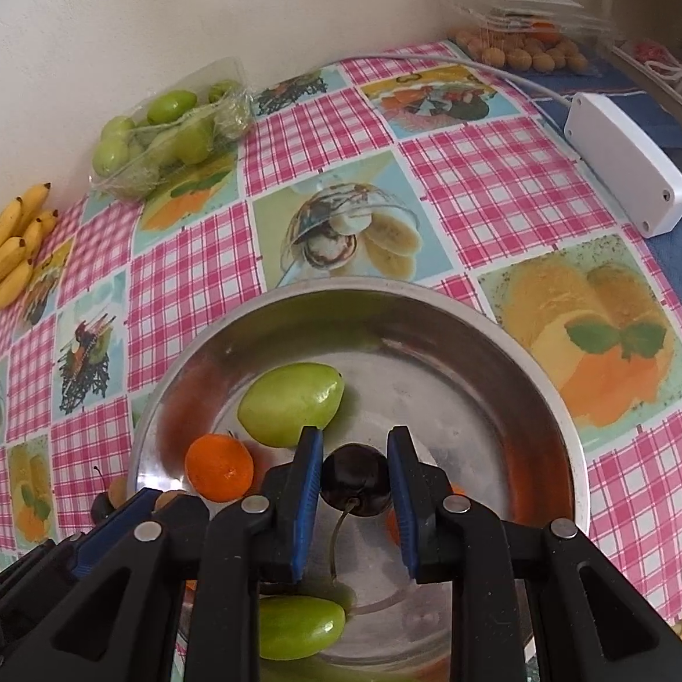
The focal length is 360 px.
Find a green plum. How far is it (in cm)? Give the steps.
Pixel: (293, 396)
Edges: (245, 428), (341, 374)
Apparent span = √((341 - 245)² + (428 - 374)²) = 110 px
True span ≈ 5.4 cm
Distance from the camera = focal length · true span / apparent span = 360 · 5.4 / 110 = 17.7 cm
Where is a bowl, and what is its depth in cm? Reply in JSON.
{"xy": [423, 362], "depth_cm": 18.2}
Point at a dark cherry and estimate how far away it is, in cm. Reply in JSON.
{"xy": [355, 472], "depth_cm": 12.1}
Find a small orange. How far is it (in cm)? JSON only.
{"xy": [220, 464], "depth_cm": 16.2}
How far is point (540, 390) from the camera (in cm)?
13.6
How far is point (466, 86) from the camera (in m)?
0.262
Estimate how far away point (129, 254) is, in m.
0.278
